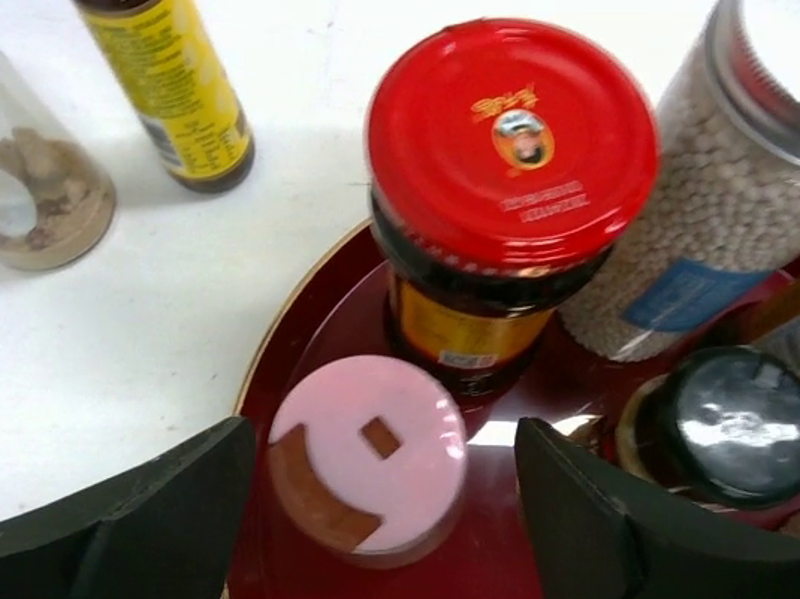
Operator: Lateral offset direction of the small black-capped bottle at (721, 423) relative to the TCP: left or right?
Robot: Right
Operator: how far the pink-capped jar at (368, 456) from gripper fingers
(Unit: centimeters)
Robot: 1.5 centimeters
